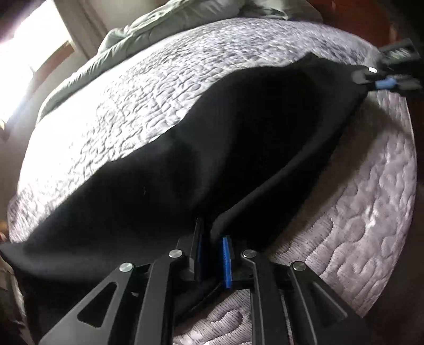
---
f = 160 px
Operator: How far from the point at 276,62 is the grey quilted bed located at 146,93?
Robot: 23.1 cm
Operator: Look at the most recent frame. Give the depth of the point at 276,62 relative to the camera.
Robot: 19.9 cm
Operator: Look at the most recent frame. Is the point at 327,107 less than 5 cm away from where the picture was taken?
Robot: No
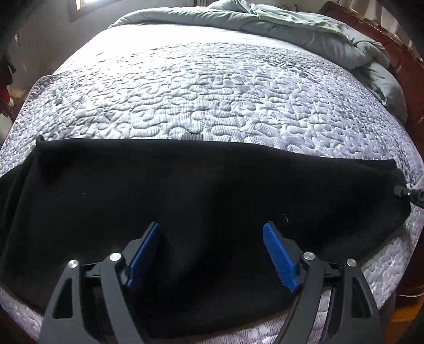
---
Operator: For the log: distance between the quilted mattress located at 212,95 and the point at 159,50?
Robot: 33.9 cm
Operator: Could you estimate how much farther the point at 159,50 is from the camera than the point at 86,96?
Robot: 13.9 cm
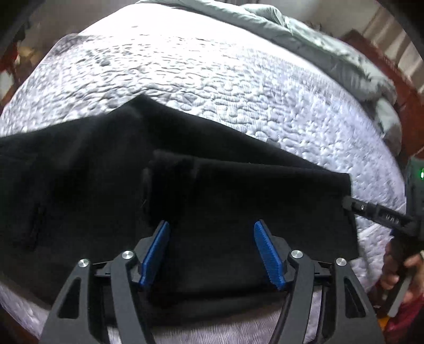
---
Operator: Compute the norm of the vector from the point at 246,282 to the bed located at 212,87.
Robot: 26.8 cm
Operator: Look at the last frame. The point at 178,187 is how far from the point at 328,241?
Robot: 18.6 cm
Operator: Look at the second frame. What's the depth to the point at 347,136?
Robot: 20.0 cm
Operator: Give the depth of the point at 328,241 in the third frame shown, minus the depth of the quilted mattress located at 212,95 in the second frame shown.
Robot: -5.7 cm
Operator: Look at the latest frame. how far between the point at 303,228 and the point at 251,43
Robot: 68.9 cm
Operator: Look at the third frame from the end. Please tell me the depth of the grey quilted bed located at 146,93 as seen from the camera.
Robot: 24.2 cm
